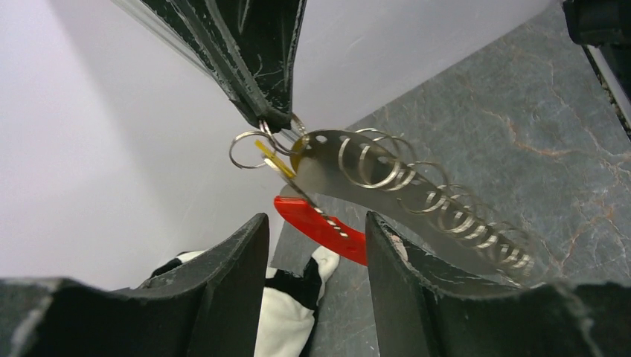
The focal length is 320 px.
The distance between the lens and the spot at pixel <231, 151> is 87.3 cm.
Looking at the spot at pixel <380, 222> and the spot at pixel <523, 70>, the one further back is the spot at pixel <523, 70>.
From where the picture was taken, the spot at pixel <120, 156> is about 68.2 cm away.
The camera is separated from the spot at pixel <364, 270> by 56.1 cm.
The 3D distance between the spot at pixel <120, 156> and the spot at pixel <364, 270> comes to 55.7 cm.
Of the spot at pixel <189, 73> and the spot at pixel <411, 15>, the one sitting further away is the spot at pixel <189, 73>.
